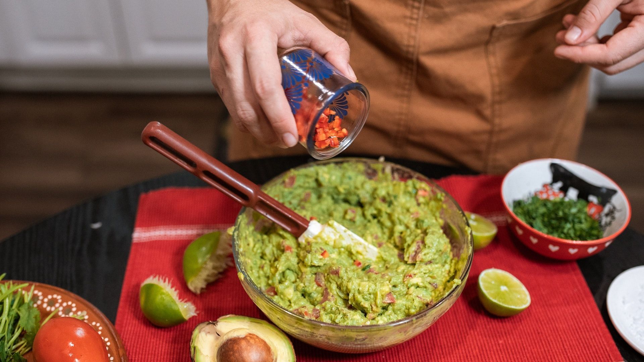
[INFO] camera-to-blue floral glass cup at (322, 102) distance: 638 mm
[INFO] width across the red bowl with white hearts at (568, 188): 140 mm
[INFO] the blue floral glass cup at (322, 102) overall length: 96 mm
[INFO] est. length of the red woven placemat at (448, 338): 460 mm
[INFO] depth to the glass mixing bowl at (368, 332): 638 mm
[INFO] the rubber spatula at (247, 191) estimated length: 243 mm
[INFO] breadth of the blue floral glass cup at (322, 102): 62 mm
